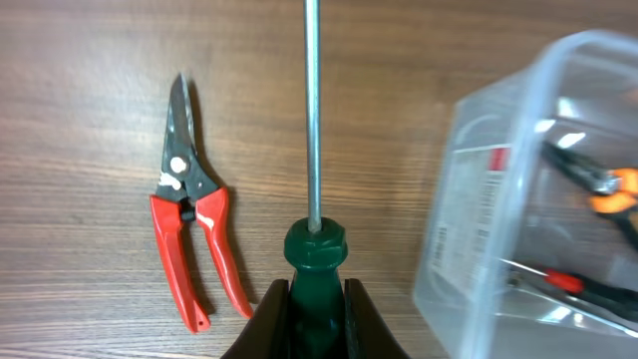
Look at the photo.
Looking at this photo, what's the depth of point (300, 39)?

About 22.7cm.

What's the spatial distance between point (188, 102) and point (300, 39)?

About 8.8cm.

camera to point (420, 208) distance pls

About 24.4cm.

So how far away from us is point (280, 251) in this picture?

About 23.6cm.

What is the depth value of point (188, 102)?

About 21.5cm.

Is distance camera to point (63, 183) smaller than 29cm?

Yes.

